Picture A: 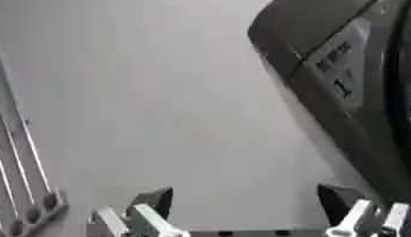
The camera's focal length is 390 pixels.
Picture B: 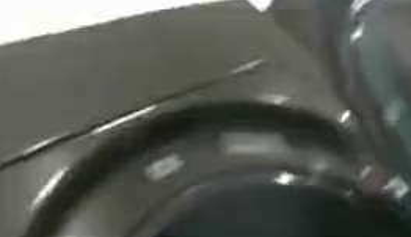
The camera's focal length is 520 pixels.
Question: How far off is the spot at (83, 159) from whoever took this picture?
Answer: Approx. 0.48 meters.

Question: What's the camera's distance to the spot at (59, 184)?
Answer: Approx. 0.46 meters.

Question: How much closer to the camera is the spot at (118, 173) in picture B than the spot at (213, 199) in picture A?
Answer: 0.97 meters.

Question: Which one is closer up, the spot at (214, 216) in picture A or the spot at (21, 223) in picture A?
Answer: The spot at (214, 216) in picture A.

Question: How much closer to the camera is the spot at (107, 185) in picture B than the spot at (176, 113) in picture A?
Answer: 1.12 meters.

